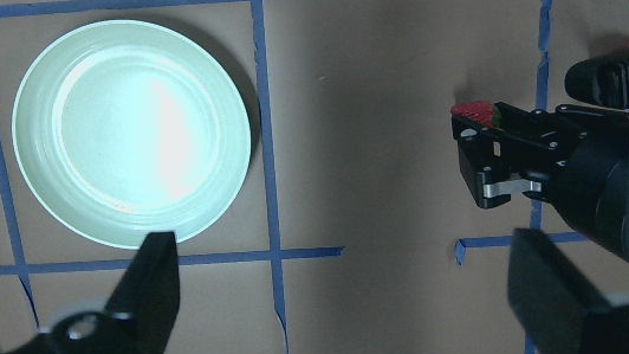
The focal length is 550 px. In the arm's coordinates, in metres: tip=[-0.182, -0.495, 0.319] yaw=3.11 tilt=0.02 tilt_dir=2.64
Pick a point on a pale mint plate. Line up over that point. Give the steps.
Pale mint plate: pixel (131, 136)
Spot straight below the gripper: (319, 77)
Offset right in the image ≈ -0.162 m
Offset up in the image ≈ -0.047 m
Image right, in the arm's axes = (cos(yaw), sin(yaw)) = (cos(3.11), sin(3.11)) = (-1.000, 0.032)
Image up, in the arm's axes = (-sin(yaw), cos(yaw)) = (-0.032, -1.000)
Move = offset right × image right + offset up × image up = -0.162 × (-1.000, 0.032) + (-0.047) × (-0.032, -1.000) = (0.164, 0.042) m
New position = tip + move = (-0.182, -0.495) + (0.164, 0.042) = (-0.018, -0.453) m
Distance to move = √(0.164² + 0.042²) = 0.169 m
Already lined up (within 0.02 m)? 0.169 ≥ 0.02, so no
